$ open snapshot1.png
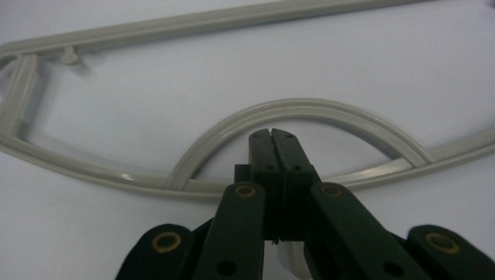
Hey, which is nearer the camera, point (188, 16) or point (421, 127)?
Point (421, 127) is nearer.
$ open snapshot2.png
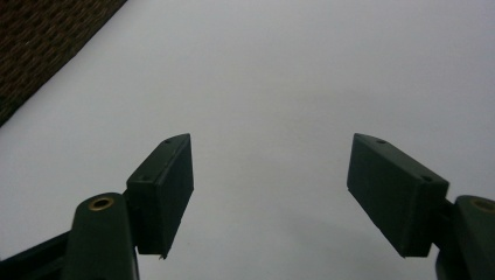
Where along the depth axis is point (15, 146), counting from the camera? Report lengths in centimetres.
Maybe 30.6 cm.
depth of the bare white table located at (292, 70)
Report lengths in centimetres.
Around 22.8 cm.
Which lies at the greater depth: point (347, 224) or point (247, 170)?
Probably point (247, 170).
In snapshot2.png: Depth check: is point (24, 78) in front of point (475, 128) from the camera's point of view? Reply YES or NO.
NO
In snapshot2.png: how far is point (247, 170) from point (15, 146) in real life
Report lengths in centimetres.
About 30.4 cm.
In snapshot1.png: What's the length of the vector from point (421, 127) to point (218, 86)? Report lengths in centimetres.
Best guess: 10.4 cm.
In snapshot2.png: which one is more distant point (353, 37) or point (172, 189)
The farther one is point (353, 37).
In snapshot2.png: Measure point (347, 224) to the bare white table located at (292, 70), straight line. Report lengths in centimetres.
Roughly 13.8 cm.
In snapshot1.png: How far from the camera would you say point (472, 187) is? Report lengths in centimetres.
11.5 cm from the camera.
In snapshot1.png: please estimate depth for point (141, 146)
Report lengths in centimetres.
13.9 cm or so.
